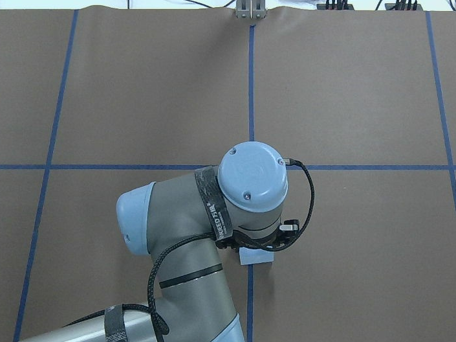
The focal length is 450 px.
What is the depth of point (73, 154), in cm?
90.1
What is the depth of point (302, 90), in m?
0.971
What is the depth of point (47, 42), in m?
0.998
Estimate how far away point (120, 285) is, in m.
0.814
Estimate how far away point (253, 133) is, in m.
0.929
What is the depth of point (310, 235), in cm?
85.1
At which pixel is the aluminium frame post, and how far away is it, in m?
(250, 4), 0.991 m
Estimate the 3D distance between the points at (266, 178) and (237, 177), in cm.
3.1
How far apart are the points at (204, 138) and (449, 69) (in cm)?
55.2
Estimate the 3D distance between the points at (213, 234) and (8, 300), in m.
0.502
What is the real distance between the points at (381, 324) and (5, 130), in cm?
83.3
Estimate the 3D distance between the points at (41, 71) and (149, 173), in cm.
35.3
